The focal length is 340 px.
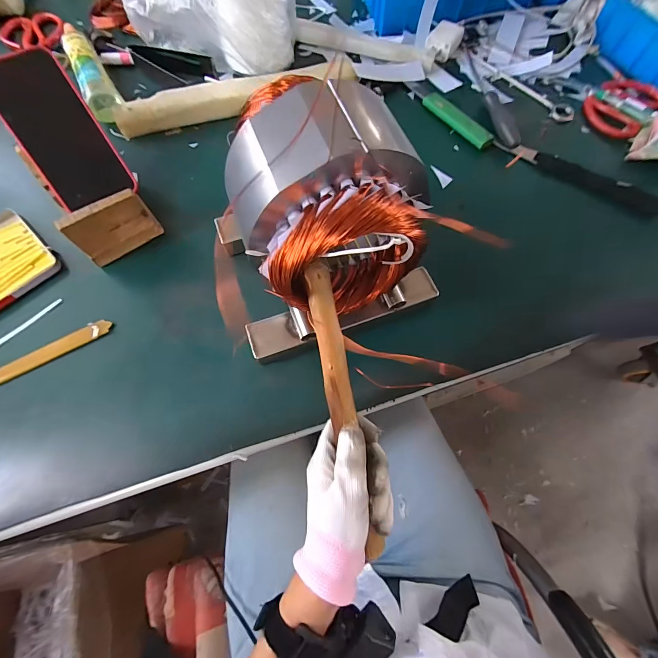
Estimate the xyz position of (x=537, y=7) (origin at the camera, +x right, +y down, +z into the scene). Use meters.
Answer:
(0.331, -0.511, 0.543)

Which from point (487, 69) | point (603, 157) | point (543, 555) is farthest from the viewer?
point (543, 555)

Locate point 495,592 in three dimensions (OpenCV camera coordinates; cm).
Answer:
(18.9, 29.9, 38.8)

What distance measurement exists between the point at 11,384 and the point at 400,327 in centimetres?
39.7

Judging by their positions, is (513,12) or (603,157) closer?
(603,157)

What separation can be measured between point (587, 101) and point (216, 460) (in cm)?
66.6

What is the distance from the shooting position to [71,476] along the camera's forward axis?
30.5 cm

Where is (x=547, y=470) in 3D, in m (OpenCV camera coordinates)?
(0.620, 0.402, 0.967)

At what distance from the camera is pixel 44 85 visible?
0.481 meters

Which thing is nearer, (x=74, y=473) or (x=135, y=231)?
(x=74, y=473)

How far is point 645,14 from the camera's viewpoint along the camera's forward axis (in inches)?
17.65

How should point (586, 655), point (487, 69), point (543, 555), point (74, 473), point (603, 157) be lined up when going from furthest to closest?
point (543, 555)
point (487, 69)
point (603, 157)
point (586, 655)
point (74, 473)

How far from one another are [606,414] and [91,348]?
131.4 centimetres

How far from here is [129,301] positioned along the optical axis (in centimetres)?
37.8

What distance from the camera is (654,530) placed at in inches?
36.95

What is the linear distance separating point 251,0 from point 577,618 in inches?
32.20

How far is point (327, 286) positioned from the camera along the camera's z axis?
0.269 m

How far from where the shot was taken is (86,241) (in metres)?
0.362

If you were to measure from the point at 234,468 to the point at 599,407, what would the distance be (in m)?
1.121

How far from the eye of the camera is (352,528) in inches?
9.83

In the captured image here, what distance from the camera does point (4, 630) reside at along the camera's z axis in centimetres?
70.6

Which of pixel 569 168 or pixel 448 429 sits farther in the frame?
pixel 448 429

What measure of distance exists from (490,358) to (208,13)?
535 mm
